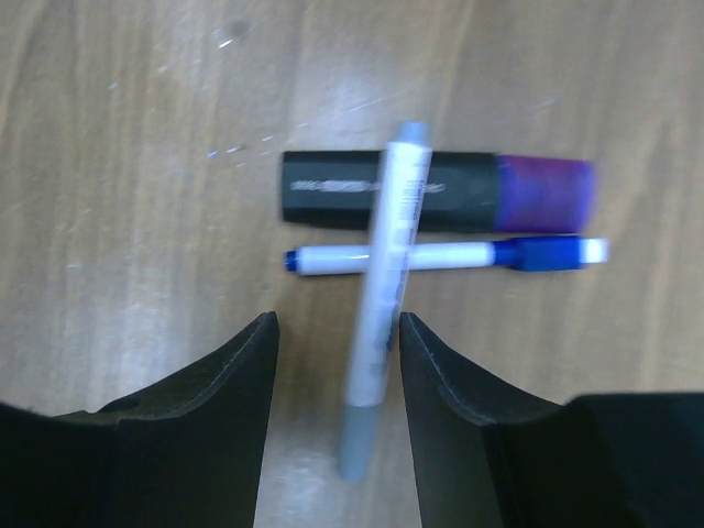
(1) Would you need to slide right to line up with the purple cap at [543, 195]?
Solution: Yes
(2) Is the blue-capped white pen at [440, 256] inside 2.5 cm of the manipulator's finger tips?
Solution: No
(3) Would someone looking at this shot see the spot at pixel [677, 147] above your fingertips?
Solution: Yes
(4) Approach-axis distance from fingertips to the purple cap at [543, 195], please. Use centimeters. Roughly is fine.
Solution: 3 cm
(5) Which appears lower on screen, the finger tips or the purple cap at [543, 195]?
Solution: The finger tips
